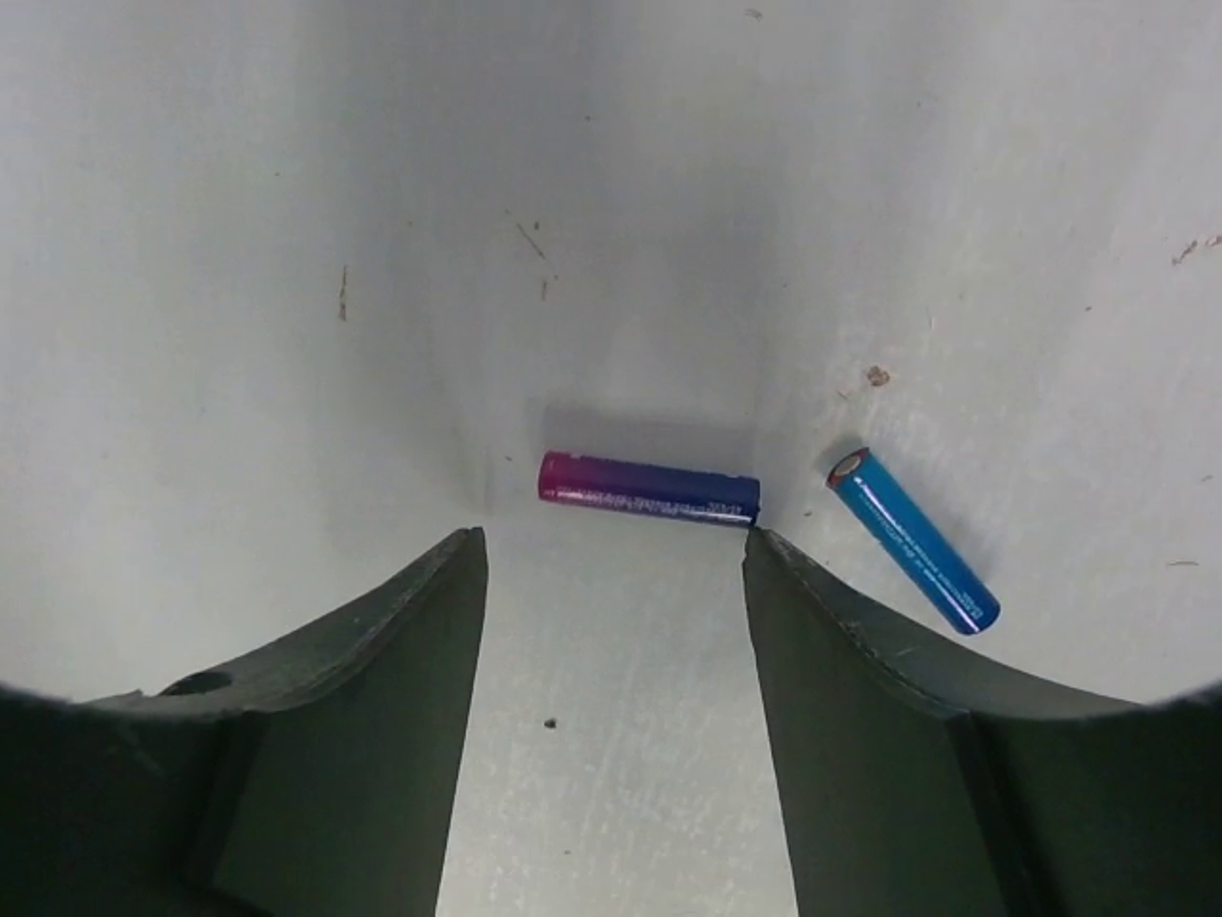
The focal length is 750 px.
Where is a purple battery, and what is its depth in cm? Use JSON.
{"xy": [569, 478], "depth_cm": 14.5}
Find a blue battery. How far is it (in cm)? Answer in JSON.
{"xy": [860, 478], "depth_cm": 14.0}
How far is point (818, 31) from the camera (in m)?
0.126
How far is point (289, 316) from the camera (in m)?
0.149
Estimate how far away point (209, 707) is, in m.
0.065
